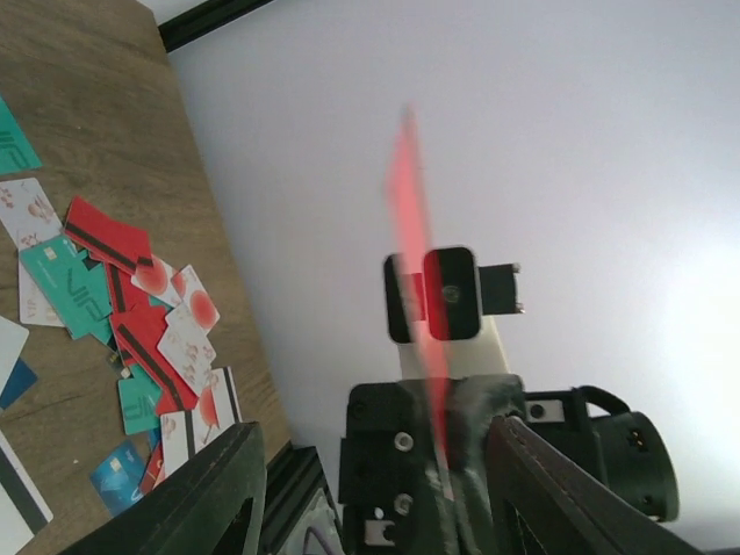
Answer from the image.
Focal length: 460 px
The 3D distance between the spot at (516, 127) and the spot at (446, 85) comes to 0.12 m.
The 3D distance between the spot at (669, 131) and the spot at (648, 101) comes to 0.05 m.
The 3D distance between the spot at (514, 143) and the spot at (667, 309) comes to 0.32 m.
